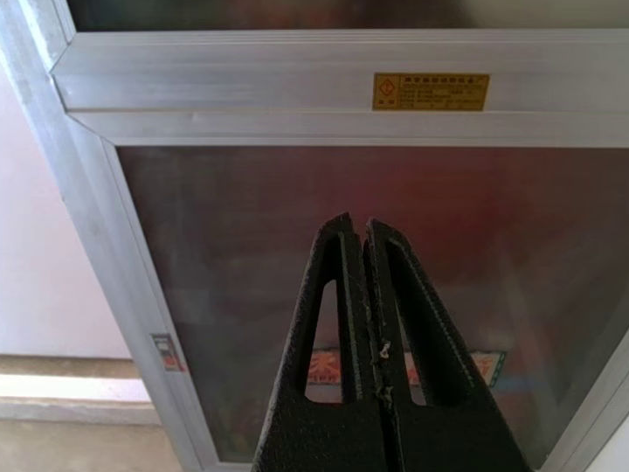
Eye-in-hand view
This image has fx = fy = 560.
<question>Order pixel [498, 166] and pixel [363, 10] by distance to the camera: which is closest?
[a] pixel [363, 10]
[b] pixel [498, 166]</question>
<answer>a</answer>
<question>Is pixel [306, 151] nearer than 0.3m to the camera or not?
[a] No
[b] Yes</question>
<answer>a</answer>
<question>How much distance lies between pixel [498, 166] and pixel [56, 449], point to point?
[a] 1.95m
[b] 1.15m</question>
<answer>b</answer>
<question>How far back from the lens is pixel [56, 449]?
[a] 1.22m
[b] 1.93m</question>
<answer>a</answer>
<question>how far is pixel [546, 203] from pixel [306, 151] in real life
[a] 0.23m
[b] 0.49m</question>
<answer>a</answer>
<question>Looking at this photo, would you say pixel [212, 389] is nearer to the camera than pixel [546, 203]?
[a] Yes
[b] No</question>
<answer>b</answer>
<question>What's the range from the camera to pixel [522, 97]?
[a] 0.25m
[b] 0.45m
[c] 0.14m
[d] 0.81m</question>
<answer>b</answer>
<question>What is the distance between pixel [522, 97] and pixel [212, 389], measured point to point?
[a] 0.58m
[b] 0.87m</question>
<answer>a</answer>
